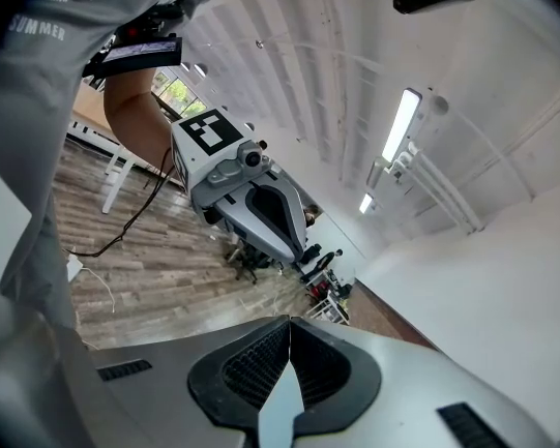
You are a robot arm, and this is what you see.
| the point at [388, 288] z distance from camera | 6.4 ft |
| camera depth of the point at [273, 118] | 16.5 ft |
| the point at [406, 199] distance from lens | 8.0 ft |
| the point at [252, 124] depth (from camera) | 18.7 ft |
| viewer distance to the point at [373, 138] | 8.4 ft |
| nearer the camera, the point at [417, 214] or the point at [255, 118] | the point at [417, 214] |
